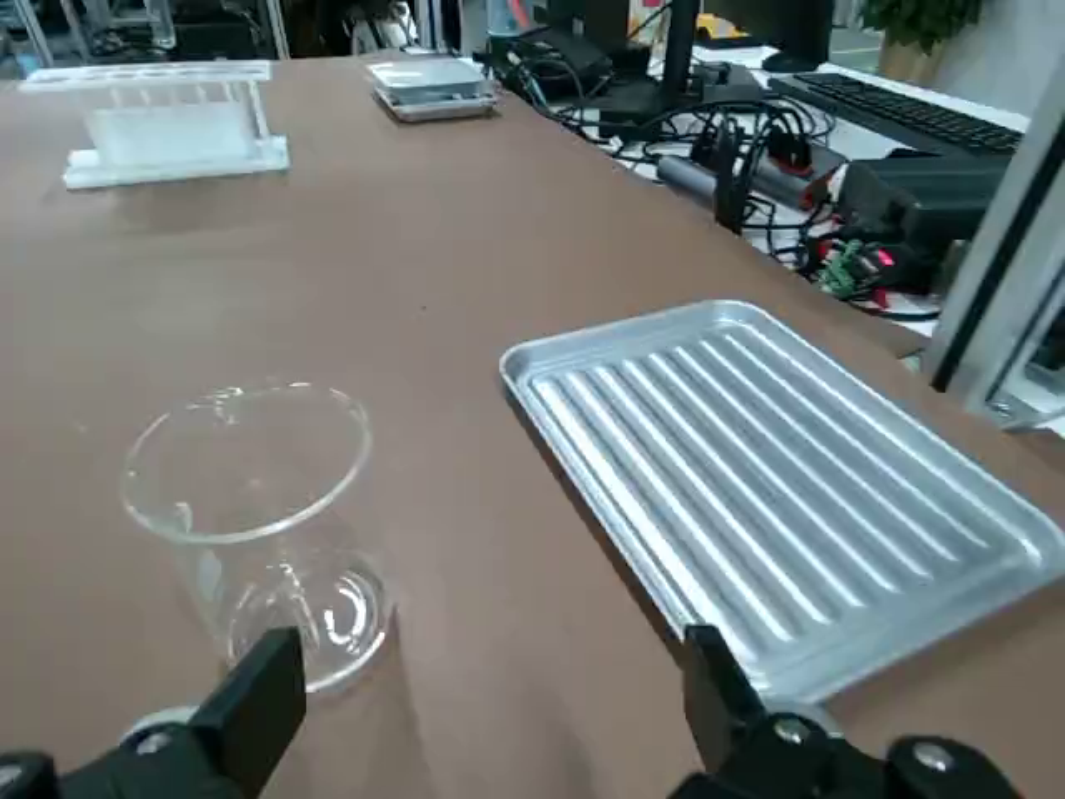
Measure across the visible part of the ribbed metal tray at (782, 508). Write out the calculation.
Real span ~ 26.2 cm
Edges: (544, 340), (945, 635)
Span in the image = sqrt((945 - 544)**2 + (635 - 340)**2) = 498 px
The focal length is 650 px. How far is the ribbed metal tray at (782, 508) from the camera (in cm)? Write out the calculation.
Distance from the camera = focal length * real span / span in the image = 650 * 26.2 / 498 = 34.2 cm
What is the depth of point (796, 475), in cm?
34.3
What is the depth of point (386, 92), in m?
0.890
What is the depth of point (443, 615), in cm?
27.6
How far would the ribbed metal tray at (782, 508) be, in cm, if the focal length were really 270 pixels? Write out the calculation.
Distance from the camera = focal length * real span / span in the image = 270 * 26.2 / 498 = 14.2 cm
